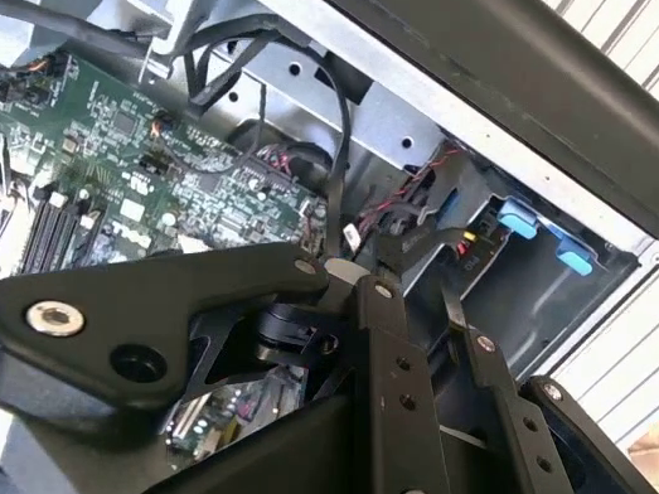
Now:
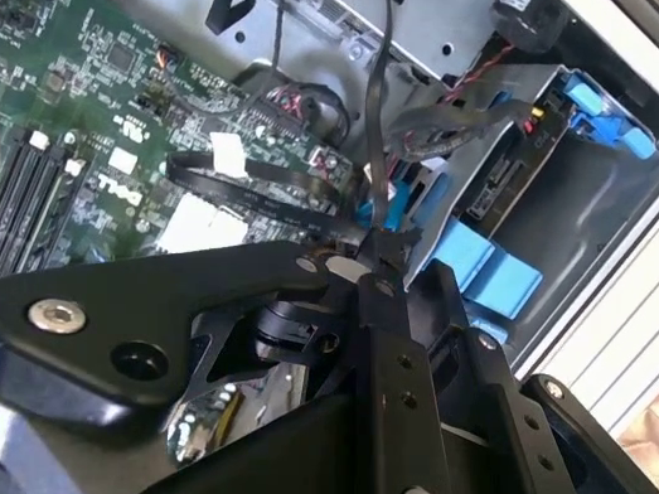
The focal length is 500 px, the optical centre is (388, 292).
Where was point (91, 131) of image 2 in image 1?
[103, 185]
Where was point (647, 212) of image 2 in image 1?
[582, 325]
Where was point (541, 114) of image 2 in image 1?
[473, 237]
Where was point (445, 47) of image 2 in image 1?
[405, 140]
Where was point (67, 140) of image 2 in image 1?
[82, 196]
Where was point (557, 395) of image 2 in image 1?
on the gripper
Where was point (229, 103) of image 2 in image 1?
[224, 160]
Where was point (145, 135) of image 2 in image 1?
[150, 188]
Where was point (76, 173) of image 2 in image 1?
[90, 226]
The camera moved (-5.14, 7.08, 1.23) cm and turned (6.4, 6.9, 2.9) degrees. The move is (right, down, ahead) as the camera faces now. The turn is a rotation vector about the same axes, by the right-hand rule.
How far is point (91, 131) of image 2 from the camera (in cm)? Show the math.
Same point in image 1: (103, 185)
Lens distortion: small
Without the rotation = (103, 185) rotated by (-6.4, -6.9, -2.9) degrees = (19, 253)
Disparity in y = 253 - 131 = 122 px
Pixels from centre = 253 - 292 = -39 px
Depth = (focal length * move down - pixels from centre * move ahead) / disparity = (500 * 7.08 - (-39) * 1.23) / 122 = (3540 - (-47.97)) / 122 = 3587.97 / 122 = 29.4 cm
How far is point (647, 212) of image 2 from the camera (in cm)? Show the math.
Same point in image 1: (582, 325)
Lens distortion: small
Without the rotation = (582, 325) rotated by (-6.4, -6.9, -2.9) degrees = (520, 371)
Disparity in y = 371 - 212 = 159 px
Pixels from centre = 371 - 292 = 79 px
Depth = (focal length * move down - pixels from centre * move ahead) / disparity = (500 * 7.08 - 79 * 1.23) / 159 = (3540 - 97.17) / 159 = 3442.83 / 159 = 21.7 cm
